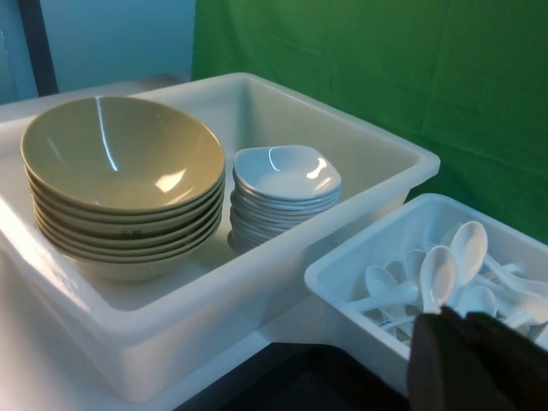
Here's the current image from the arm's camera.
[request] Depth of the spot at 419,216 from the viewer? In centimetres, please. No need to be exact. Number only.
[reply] 70
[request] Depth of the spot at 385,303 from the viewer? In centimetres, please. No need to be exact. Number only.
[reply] 61
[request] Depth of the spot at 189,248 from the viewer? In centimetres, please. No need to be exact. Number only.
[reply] 61
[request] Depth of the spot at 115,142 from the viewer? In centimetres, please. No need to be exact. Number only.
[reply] 66
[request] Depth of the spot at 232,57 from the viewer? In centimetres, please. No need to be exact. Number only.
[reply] 101
